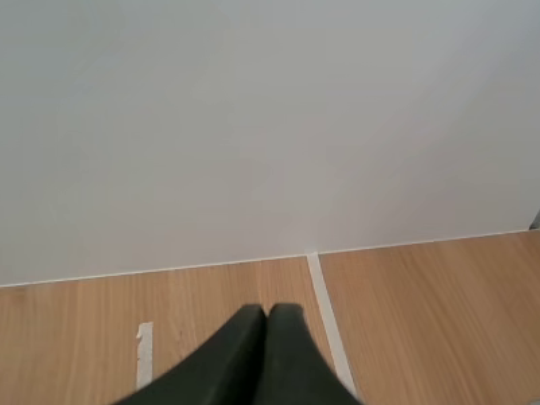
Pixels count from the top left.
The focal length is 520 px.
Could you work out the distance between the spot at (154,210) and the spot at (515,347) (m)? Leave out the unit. 0.350
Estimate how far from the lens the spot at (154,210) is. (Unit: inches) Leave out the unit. 18.3
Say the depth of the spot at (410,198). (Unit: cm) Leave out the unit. 50.3
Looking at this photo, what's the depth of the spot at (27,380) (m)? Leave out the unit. 0.446
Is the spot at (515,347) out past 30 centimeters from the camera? yep
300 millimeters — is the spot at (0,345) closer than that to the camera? nope
